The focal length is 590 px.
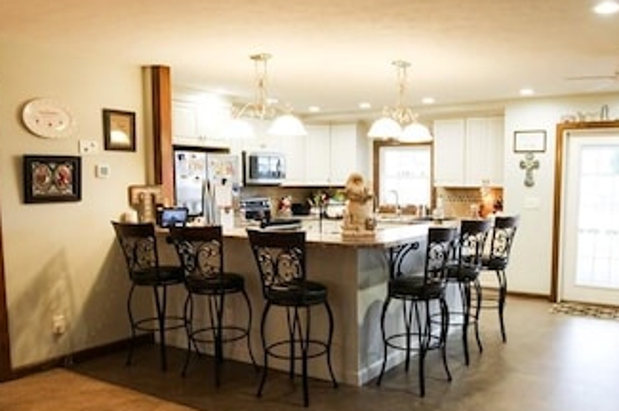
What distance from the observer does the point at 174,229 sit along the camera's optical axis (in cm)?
420

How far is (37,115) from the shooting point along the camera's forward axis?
456cm

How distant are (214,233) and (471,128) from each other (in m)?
4.32

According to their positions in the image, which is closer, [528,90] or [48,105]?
[48,105]

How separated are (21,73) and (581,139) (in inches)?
212

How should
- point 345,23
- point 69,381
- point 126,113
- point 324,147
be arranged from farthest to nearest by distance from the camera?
point 324,147
point 126,113
point 69,381
point 345,23

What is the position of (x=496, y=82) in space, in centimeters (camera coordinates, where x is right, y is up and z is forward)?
(184, 120, 561)

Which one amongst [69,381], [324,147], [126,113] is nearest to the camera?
[69,381]

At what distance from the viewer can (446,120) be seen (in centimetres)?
739

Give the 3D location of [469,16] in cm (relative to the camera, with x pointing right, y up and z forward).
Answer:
(94, 109, 337)

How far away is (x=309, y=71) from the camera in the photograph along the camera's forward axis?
5184 millimetres

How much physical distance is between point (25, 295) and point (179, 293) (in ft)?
3.74

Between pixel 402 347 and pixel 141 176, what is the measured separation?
266cm

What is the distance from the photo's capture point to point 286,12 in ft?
11.2

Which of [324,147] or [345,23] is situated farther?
[324,147]

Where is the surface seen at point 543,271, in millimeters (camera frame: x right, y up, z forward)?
(2764, -774, 6581)

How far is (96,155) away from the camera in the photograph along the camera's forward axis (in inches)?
195

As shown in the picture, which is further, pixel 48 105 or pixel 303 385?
pixel 48 105

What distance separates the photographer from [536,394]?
3660mm

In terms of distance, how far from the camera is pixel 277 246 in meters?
3.72

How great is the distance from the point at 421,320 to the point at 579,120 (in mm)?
3199

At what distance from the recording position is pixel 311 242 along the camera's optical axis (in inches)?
157

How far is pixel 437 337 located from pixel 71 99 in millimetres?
3443
